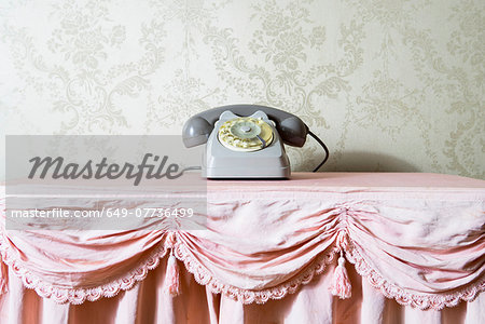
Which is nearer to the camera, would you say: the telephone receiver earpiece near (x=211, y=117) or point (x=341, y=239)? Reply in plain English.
Between the telephone receiver earpiece near (x=211, y=117) and point (x=341, y=239), the one that comes first in depth is point (x=341, y=239).

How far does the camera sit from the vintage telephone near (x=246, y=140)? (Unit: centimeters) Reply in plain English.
The range from the camera to the vintage telephone near (x=246, y=140) is 112.3 centimeters.

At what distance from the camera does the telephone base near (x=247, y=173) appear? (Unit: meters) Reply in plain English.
The camera is separated from the telephone base near (x=247, y=173) by 1.094 meters.

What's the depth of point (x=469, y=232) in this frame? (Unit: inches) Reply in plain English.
The camera sees point (x=469, y=232) at a depth of 37.5 inches.

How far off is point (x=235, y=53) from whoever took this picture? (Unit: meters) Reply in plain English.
Measured from the camera, point (x=235, y=53) is 1.365 meters away.

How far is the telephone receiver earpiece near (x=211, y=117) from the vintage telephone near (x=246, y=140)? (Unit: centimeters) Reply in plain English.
A string stretched from the telephone receiver earpiece near (x=211, y=117) to the vintage telephone near (x=246, y=140) would measure 10.6 centimeters.

